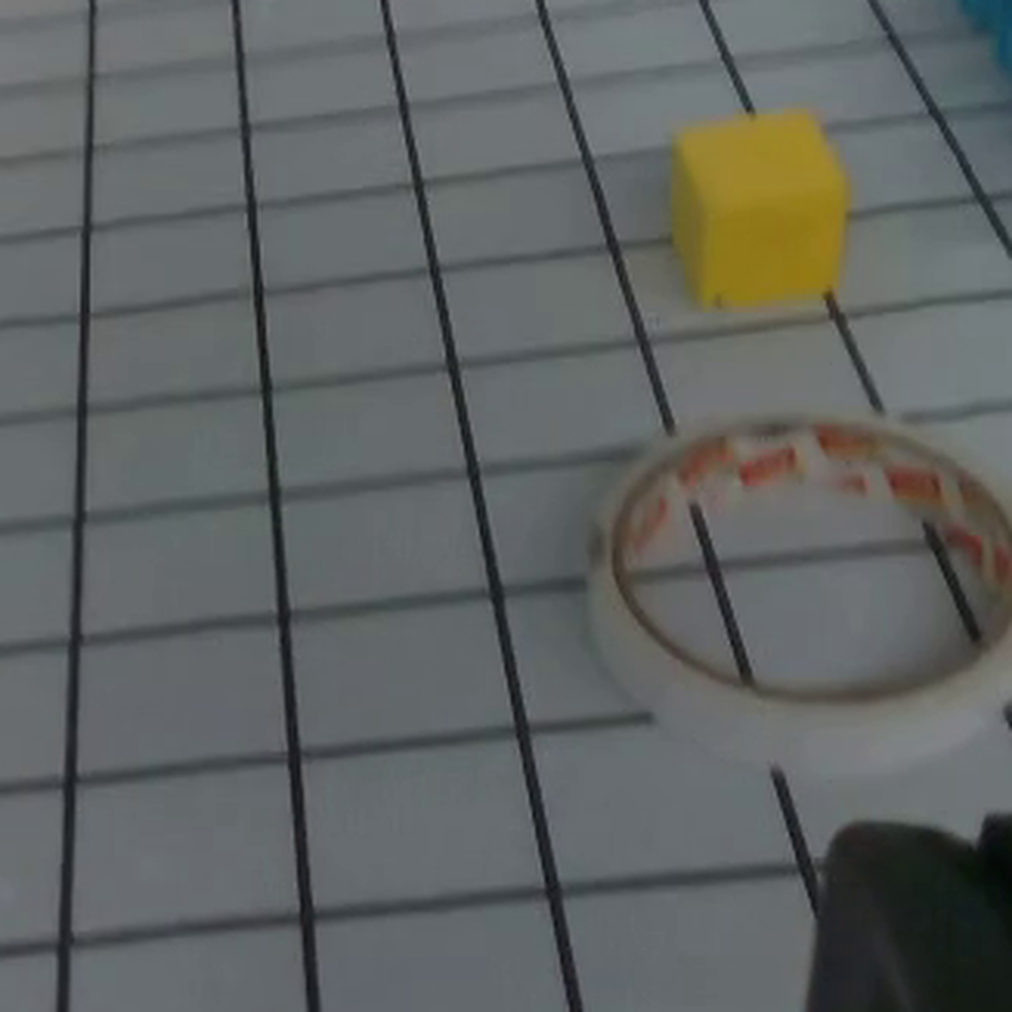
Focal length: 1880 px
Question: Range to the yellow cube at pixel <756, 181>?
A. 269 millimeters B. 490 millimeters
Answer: B. 490 millimeters

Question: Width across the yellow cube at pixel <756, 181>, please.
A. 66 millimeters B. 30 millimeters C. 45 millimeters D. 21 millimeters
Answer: C. 45 millimeters

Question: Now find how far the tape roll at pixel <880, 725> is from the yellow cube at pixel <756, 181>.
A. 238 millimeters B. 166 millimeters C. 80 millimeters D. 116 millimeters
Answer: B. 166 millimeters

